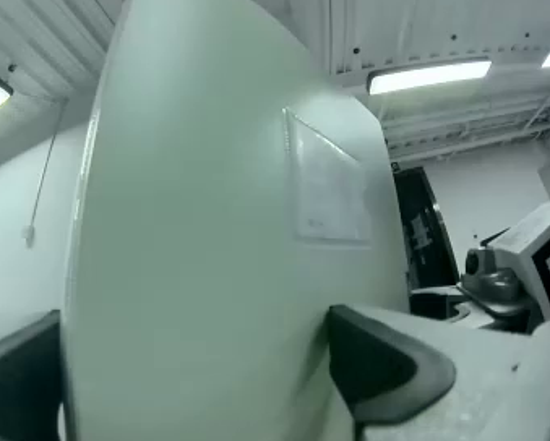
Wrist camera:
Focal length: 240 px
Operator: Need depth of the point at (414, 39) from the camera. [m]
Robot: The point at (414, 39) sits 2.038 metres from the camera.
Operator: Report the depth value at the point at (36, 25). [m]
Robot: The z-distance from the camera to the point at (36, 25) is 0.867 metres.
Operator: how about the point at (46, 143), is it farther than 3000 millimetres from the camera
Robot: nope
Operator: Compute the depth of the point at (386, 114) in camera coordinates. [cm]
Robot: In this image, the depth of the point at (386, 114) is roughly 335.7 centimetres.
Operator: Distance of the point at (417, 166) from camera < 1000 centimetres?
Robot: yep
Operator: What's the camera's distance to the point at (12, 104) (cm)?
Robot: The point at (12, 104) lies at roughly 127.7 centimetres from the camera.
